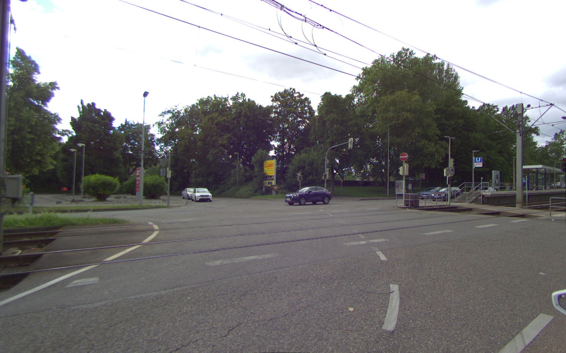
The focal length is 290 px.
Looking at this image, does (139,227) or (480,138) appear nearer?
(139,227)

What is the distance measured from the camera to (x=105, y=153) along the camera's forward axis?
44.2 m

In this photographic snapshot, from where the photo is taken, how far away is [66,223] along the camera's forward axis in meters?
9.05

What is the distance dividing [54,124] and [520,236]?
23997 millimetres

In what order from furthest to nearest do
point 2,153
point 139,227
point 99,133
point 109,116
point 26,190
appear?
point 109,116 → point 99,133 → point 26,190 → point 139,227 → point 2,153

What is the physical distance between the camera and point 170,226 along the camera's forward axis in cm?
830

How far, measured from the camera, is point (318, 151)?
41811 mm

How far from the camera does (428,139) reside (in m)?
42.2

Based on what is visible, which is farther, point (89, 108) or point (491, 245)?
point (89, 108)

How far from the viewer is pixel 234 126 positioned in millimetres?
48441

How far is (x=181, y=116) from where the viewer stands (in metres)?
56.2

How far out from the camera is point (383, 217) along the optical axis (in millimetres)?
11609

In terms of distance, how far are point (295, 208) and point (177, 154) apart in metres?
44.3

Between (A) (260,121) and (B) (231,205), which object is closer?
(B) (231,205)

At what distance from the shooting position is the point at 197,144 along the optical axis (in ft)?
155

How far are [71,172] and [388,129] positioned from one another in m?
46.5

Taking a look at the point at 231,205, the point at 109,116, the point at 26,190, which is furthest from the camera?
the point at 109,116

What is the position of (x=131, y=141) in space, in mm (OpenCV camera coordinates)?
(-34358, -7988, 64863)

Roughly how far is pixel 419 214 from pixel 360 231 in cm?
638

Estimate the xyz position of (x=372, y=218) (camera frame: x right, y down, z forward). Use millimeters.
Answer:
(3402, 1481, 11266)

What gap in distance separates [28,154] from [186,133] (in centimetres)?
3049

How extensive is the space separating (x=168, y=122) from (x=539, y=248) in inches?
2580

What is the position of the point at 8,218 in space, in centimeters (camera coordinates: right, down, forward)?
(-850, 117, 891)
